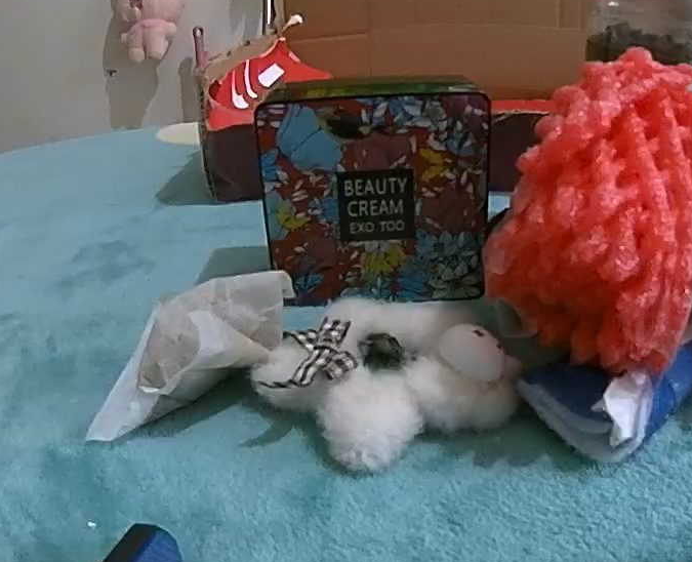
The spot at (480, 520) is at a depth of 11.3 cm.
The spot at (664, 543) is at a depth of 10.1 cm.
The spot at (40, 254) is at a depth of 26.7 cm.
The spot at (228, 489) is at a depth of 12.6 cm.
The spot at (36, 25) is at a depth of 134.9 cm.
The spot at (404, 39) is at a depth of 50.1 cm.
